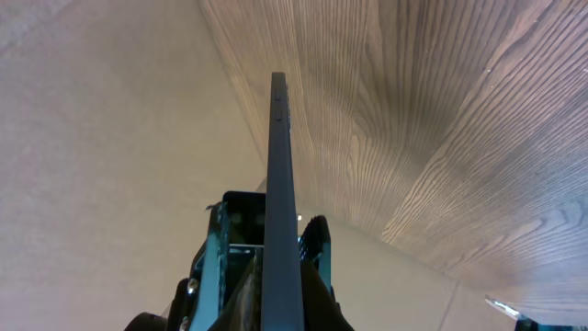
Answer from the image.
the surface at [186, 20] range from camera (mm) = 420
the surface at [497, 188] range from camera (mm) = 407
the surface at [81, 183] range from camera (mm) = 391
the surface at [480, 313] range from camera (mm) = 775
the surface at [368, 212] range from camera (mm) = 732
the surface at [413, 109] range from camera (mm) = 370
